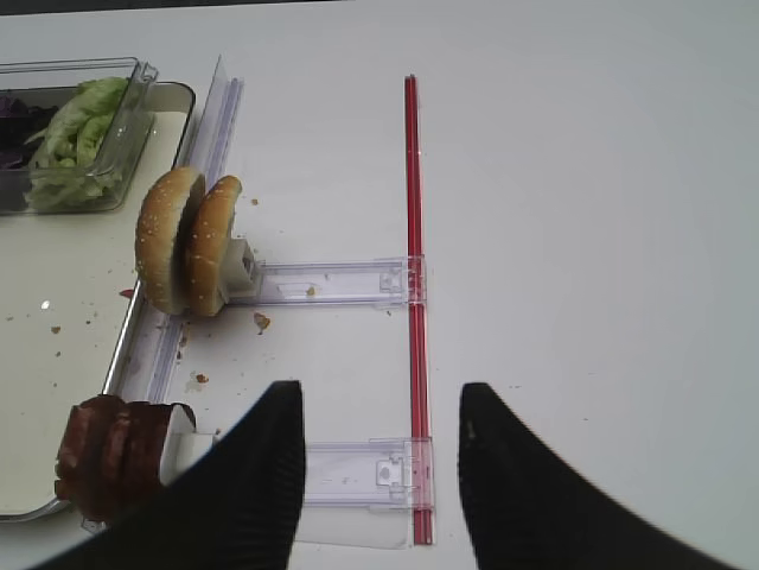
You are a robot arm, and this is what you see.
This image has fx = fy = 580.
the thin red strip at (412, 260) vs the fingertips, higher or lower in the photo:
higher
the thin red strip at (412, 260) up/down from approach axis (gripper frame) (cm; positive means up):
-7.2
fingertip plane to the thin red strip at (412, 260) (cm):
26.1
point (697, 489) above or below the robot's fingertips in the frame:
below
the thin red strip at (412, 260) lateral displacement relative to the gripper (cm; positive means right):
2.2
